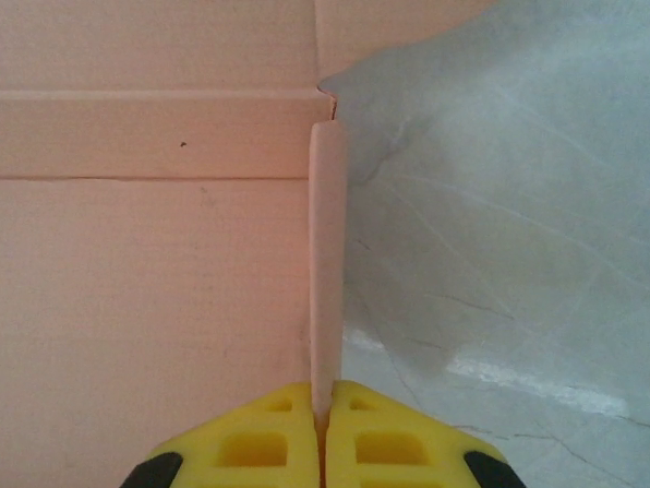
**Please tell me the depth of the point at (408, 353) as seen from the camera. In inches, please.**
About 5.4 inches

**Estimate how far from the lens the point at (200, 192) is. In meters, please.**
About 0.128 meters

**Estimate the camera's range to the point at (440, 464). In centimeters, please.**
About 6.0 centimeters

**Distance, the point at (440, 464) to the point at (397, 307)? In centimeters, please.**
About 7.6 centimeters

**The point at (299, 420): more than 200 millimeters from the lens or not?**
No

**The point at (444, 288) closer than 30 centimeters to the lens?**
Yes

